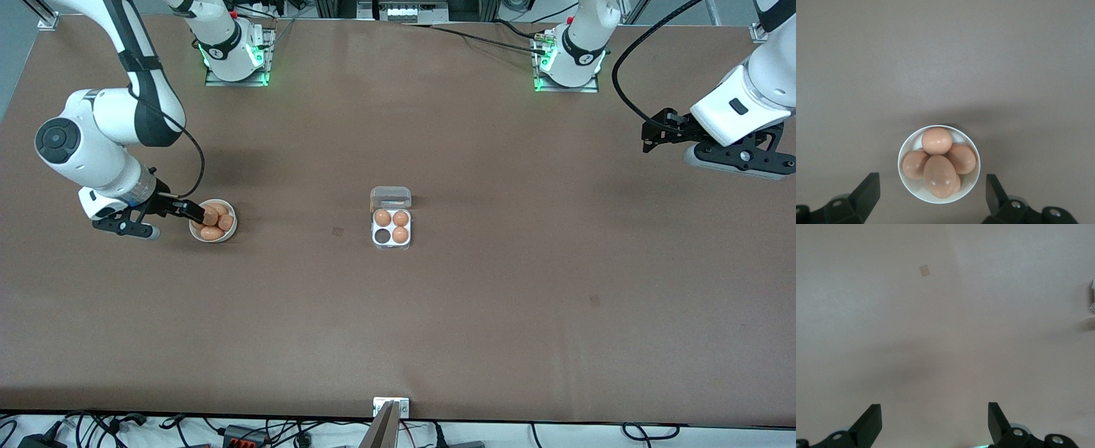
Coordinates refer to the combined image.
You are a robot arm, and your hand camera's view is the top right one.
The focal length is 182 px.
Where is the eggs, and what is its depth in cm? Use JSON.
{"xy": [937, 140], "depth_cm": 25.4}
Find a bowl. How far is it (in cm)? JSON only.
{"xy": [904, 179], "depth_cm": 26.6}
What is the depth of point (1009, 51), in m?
0.282
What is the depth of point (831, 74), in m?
0.294
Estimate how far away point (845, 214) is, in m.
0.097
